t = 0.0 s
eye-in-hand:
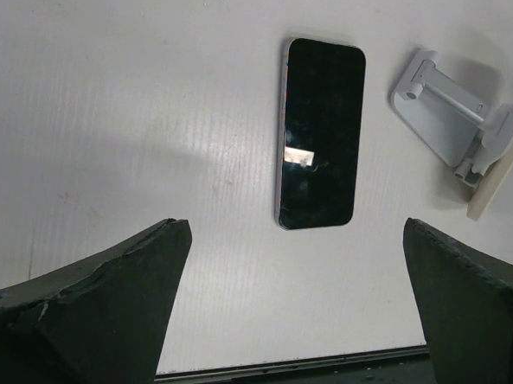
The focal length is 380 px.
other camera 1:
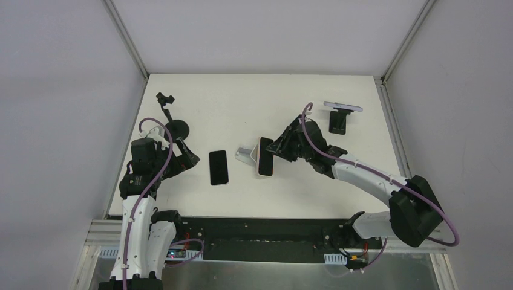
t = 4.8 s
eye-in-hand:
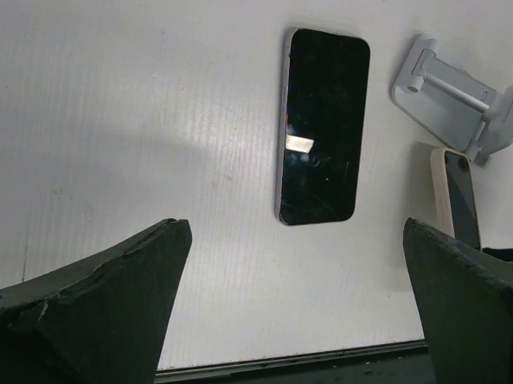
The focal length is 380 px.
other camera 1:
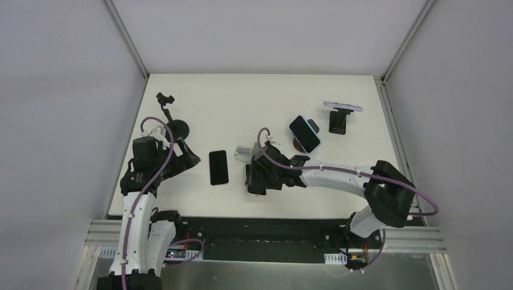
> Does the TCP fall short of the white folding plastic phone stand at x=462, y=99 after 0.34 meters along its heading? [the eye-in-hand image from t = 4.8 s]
no
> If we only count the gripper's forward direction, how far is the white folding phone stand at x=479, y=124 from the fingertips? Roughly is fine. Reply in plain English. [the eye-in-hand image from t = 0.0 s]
The along-axis distance from the fingertips to the white folding phone stand at x=479, y=124 works out to 0.18 meters.
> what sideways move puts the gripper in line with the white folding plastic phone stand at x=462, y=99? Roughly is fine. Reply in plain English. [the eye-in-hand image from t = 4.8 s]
I need to move sideways to line up with the white folding plastic phone stand at x=462, y=99, and the move is 0.15 meters to the right.
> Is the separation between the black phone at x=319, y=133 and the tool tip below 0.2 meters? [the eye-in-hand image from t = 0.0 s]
yes
